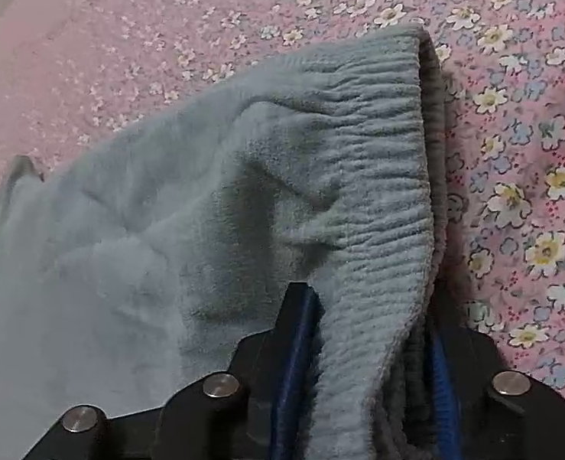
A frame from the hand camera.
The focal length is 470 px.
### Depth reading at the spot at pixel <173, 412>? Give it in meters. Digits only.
0.075

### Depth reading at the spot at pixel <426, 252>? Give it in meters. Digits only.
0.095

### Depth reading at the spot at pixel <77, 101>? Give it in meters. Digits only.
0.270

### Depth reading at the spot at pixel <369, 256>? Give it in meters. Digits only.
0.101

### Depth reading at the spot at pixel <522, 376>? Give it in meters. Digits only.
0.072

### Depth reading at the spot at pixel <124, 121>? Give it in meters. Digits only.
0.222

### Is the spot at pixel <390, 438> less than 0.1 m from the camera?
Yep

